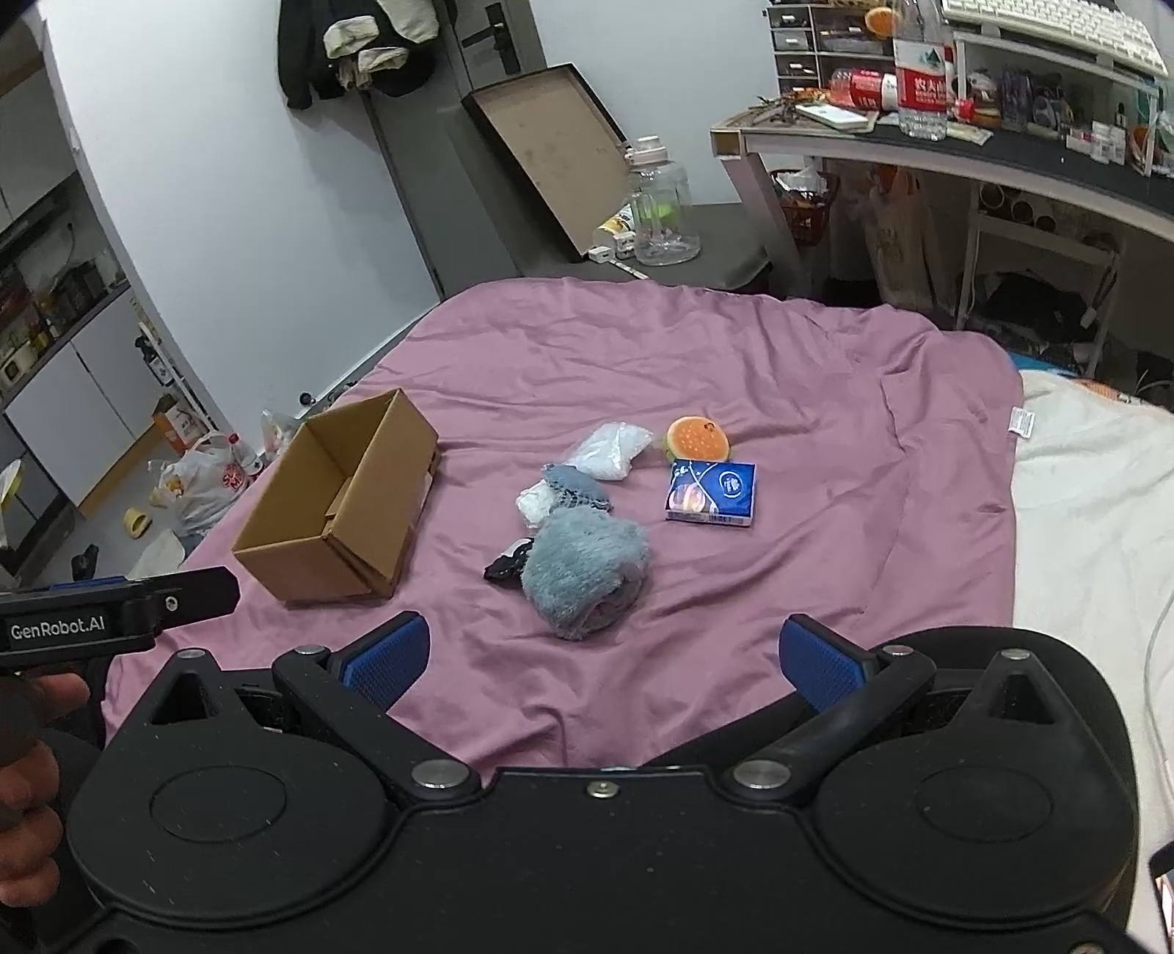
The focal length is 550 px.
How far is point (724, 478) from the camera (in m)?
0.44
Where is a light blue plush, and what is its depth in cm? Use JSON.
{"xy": [585, 571], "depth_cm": 34.5}
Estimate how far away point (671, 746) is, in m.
0.32
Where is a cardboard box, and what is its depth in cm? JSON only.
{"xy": [344, 528], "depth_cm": 40.8}
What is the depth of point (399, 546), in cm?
46.1
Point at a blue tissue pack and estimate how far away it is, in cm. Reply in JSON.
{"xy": [706, 492], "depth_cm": 43.4}
